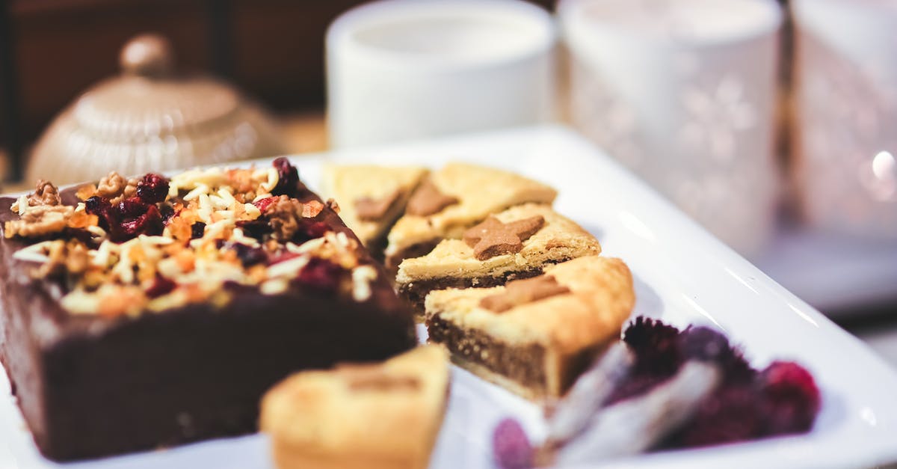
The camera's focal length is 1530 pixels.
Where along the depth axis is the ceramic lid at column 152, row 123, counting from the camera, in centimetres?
about 60.3 centimetres
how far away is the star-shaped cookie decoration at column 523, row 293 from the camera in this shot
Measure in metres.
about 0.485 metres
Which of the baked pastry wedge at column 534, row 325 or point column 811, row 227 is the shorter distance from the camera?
the baked pastry wedge at column 534, row 325
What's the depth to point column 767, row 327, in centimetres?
about 47.4 centimetres
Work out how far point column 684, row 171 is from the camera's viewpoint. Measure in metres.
about 0.603 metres
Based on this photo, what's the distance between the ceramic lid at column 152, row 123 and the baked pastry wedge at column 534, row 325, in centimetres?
about 20.7 centimetres
